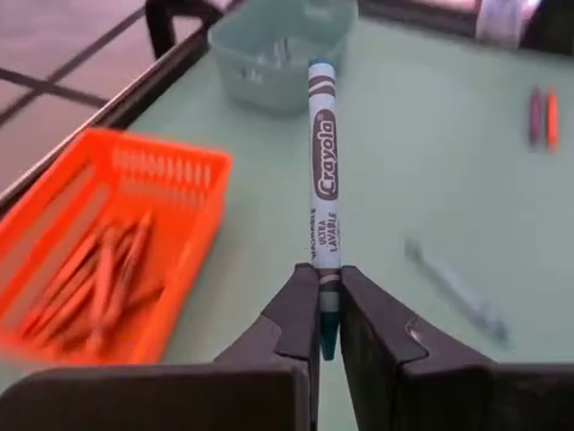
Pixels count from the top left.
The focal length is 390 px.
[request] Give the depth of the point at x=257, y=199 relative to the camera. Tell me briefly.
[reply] 32.0 centimeters from the camera.
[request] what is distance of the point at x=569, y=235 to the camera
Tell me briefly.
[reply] About 29.6 centimeters from the camera.
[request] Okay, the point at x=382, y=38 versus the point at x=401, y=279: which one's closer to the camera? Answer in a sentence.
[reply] The nearer one is the point at x=401, y=279.
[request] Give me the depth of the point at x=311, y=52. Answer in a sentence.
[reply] I'd estimate 43.4 centimeters.
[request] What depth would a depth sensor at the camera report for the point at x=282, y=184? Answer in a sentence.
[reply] It's 32.9 centimeters away.
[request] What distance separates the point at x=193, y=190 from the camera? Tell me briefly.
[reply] Maybe 29.4 centimeters.
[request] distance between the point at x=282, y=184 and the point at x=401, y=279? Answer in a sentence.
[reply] It comes to 12.4 centimeters.
